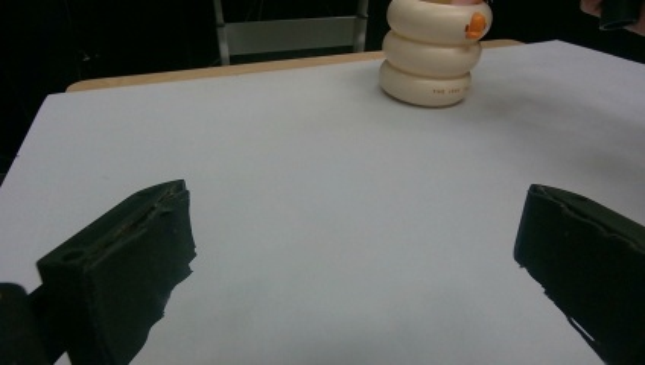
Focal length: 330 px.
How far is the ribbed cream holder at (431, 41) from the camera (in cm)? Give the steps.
Physical span ≈ 9.8 cm
Edges: (383, 46), (480, 57)
Apparent span = √((480 - 383)² + (57 - 46)²) = 98 px
Distance = focal length · physical span / apparent span = 330 · 9.8 / 98 = 33.0 cm
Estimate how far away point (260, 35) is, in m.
1.672
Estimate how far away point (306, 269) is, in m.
0.183
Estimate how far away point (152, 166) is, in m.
0.254
